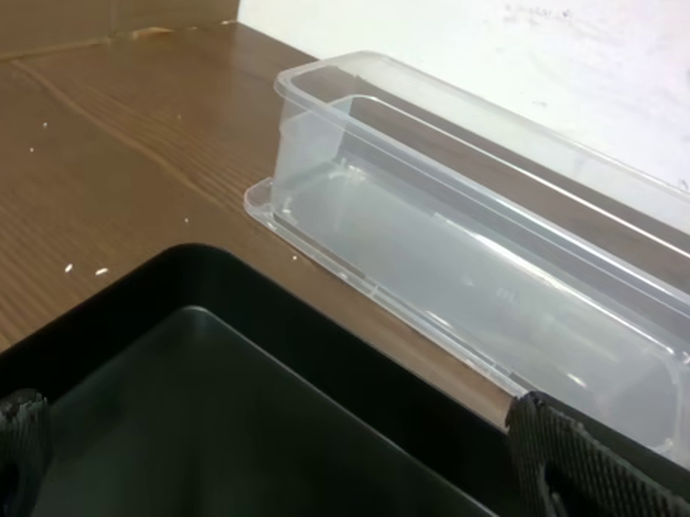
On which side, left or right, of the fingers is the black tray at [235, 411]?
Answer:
left
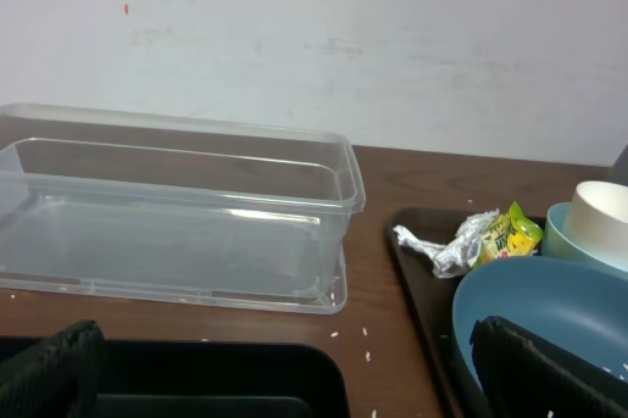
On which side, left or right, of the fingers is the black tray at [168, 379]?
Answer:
left
